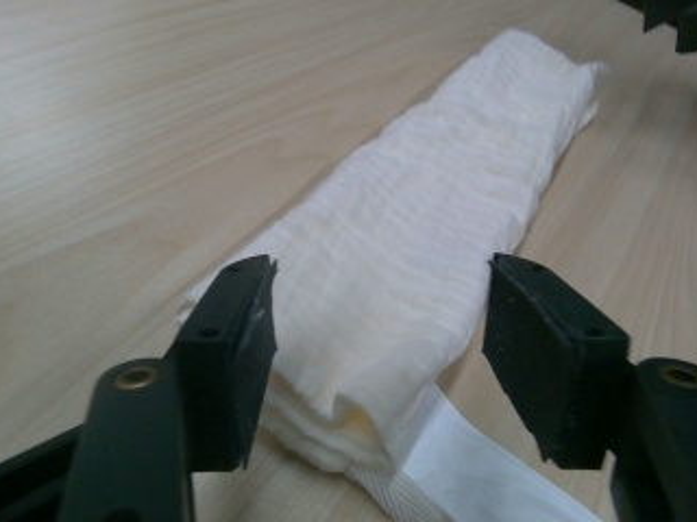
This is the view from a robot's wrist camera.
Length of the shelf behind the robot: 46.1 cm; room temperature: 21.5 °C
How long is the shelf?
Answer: 46.1 cm
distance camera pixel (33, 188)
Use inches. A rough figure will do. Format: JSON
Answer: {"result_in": 6}
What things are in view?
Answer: A folded white cloth with a smooth white strip at its near end, a wood-grain surface, and black gripper jaws.
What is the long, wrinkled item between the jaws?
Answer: A folded cloth
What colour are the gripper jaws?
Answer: The gripper jaws are black.
